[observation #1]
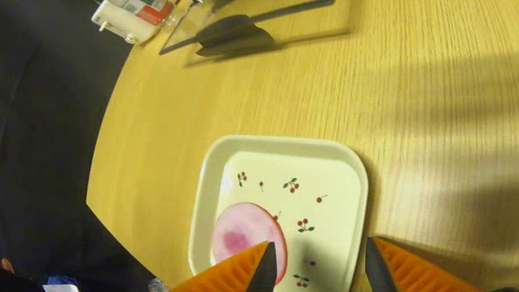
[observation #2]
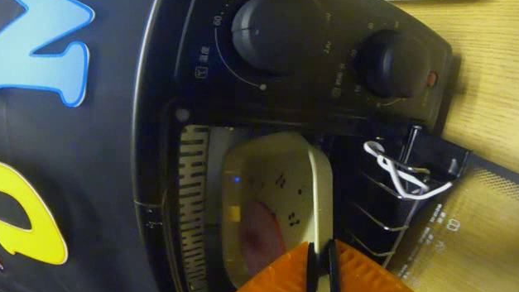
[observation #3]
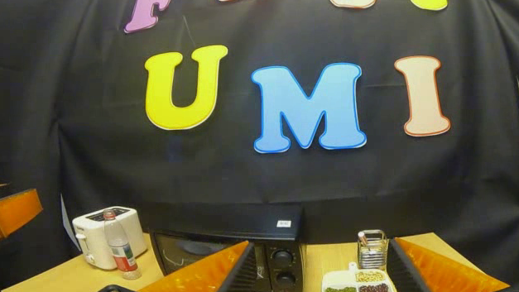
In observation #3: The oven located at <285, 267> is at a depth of 19.5 inches.
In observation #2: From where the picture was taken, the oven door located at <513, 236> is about 4.0 inches away.
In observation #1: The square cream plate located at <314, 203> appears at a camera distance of 6.7 inches.
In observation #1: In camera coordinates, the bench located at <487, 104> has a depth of 4.3 inches.
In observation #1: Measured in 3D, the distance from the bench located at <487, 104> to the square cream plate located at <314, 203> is 5.2 inches.
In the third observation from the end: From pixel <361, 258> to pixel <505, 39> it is 7.5 inches.
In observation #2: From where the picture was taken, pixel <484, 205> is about 5.0 inches away.
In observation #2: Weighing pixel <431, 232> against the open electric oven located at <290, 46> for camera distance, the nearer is the open electric oven located at <290, 46>.
